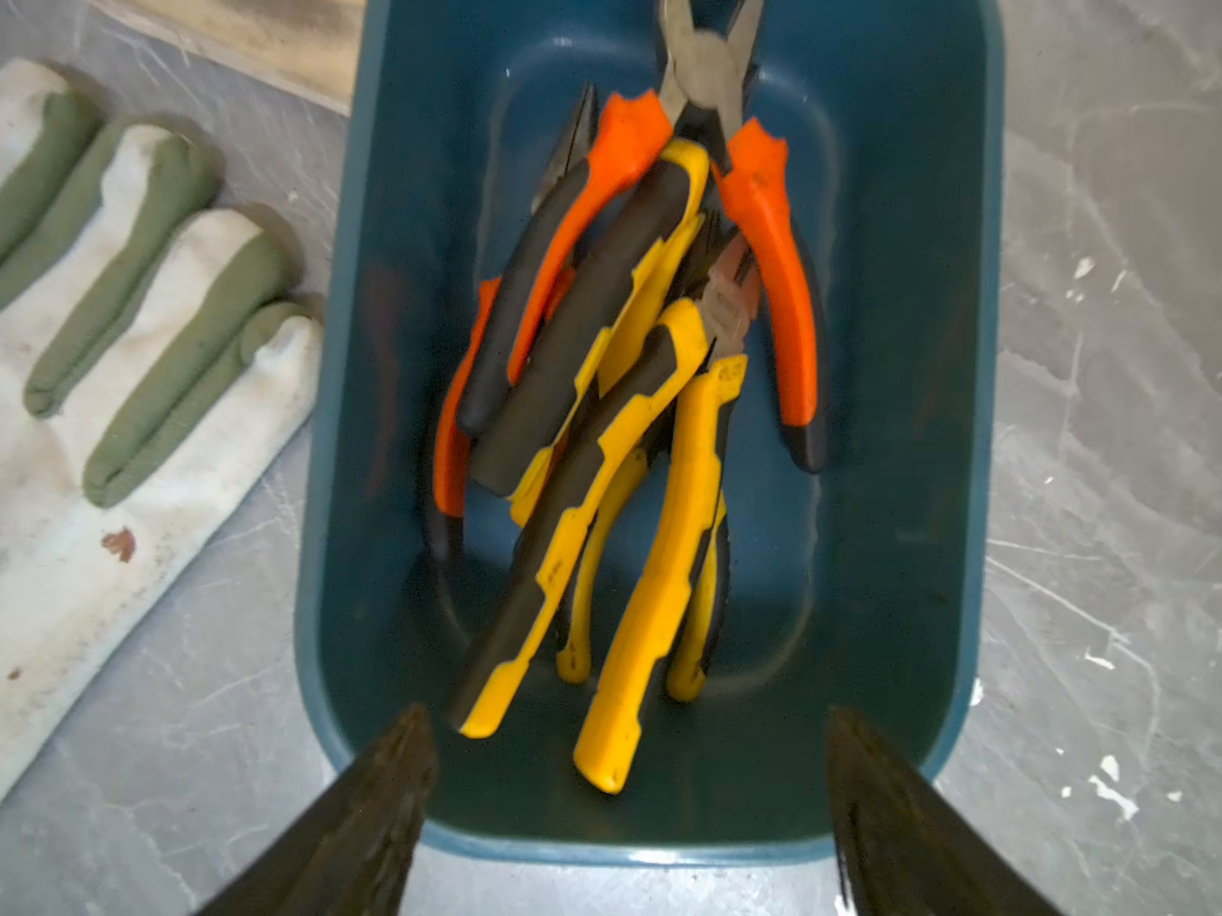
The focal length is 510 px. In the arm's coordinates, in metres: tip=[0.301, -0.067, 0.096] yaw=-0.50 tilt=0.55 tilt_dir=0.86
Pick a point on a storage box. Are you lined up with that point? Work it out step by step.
Storage box: at (911, 398)
Going straight down, the gripper lands at: (603, 655)
Error right in the image ≈ 0.090 m
Error up in the image ≈ 0.066 m
Image right, in the arm's axes = (cos(yaw), sin(yaw)) = (cos(-0.50), sin(-0.50)) = (0.878, -0.479)
Image up, in the arm's axes = (-sin(yaw), cos(yaw)) = (0.479, 0.878)
Move = error right × image right + error up × image up = 0.090 × (0.878, -0.479) + 0.066 × (0.479, 0.878) = (0.111, 0.015) m
Goal = tip + move = (0.301, -0.067) + (0.111, 0.015) = (0.412, -0.052) m
Distance to move = √(0.111² + 0.015²) = 0.112 m
Lined up (within 0.02 m)? 0.112 ≥ 0.02, so no
